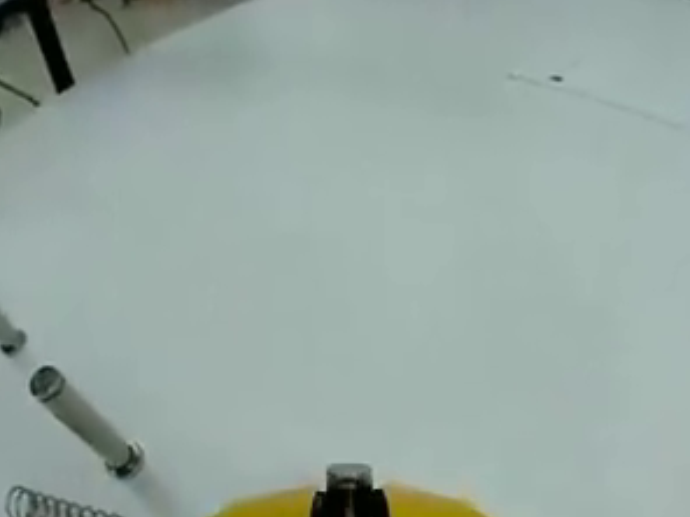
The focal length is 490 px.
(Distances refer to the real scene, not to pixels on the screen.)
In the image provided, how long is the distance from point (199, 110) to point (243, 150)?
9.6 centimetres

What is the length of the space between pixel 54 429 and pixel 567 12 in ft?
2.217

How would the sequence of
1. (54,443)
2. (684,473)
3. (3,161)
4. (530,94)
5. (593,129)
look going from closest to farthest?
(684,473)
(54,443)
(593,129)
(530,94)
(3,161)

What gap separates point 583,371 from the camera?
176 millimetres

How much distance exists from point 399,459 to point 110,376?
0.427 ft

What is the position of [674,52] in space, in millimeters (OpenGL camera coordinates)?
(377, 239, -437)

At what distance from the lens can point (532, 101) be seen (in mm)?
346

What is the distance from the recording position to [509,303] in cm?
20.5

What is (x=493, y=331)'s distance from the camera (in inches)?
7.72

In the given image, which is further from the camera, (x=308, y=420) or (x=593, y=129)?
(x=593, y=129)

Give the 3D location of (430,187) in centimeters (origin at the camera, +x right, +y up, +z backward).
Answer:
(4.8, 4.0, -27.4)

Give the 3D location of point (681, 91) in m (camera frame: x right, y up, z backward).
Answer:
(0.308, 0.155, -0.357)

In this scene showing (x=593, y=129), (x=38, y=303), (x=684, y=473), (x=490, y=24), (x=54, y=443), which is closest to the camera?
(x=684, y=473)

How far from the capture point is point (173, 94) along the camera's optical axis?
0.432m

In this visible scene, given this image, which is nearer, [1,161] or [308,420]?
[308,420]

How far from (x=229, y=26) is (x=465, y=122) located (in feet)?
1.338

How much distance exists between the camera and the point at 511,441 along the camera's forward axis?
159mm

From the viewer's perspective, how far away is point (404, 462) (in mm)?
159

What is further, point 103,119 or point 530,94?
point 103,119

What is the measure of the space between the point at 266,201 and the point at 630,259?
199mm

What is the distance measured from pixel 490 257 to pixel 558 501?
4.74 inches

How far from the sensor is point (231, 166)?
31.4 cm

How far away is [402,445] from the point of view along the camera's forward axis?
6.46 inches
